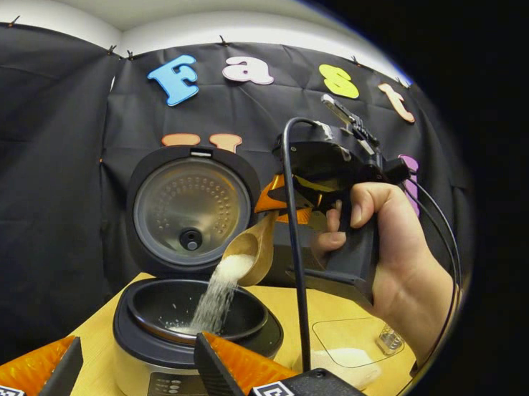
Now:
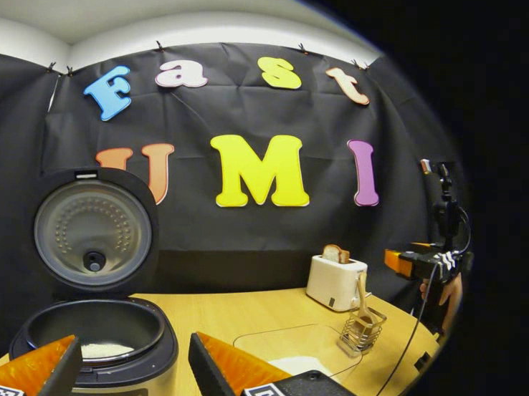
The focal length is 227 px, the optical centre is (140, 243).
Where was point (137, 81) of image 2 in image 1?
[204, 71]
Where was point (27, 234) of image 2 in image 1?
[126, 206]
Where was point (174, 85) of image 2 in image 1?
[242, 80]
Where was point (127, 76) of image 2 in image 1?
[193, 66]
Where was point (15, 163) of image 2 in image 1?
[77, 140]
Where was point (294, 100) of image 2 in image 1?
[353, 109]
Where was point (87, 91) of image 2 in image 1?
[151, 76]
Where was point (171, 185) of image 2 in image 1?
hidden
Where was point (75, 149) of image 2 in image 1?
[140, 130]
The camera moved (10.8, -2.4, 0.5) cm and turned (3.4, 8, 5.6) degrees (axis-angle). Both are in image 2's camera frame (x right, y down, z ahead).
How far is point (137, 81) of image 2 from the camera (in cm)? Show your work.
In image 1: (204, 71)
Lens distortion: too large to triangulate
Estimated depth ≈ 74.8 cm
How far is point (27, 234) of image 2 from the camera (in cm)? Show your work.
In image 1: (126, 206)
Lens distortion: too large to triangulate
Estimated depth ≈ 33.5 cm
